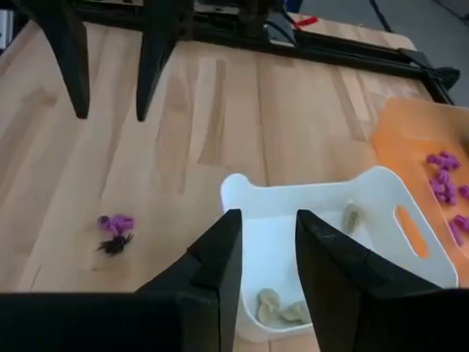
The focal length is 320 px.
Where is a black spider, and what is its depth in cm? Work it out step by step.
Location: (113, 245)
Endpoints: (103, 251), (131, 238)
Size in pixels = sqrt((131 - 103)^2 + (251 - 238)^2) = 31 px
Real size ≈ 2.8 cm
Depth = focal length * real size / size in pixels = 320 * 2.8 / 31 = 28.9 cm
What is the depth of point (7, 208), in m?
0.309
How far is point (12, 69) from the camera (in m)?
0.428
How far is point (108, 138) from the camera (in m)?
0.390
